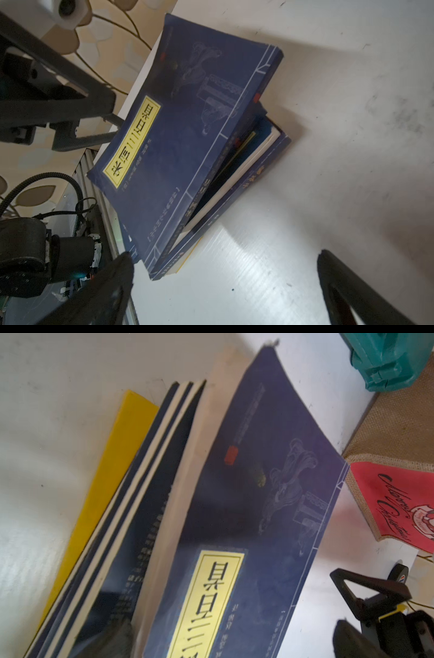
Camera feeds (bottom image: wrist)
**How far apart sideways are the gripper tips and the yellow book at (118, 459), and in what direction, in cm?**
Left: 7.4 cm

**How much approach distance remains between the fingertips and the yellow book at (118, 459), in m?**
0.072 m

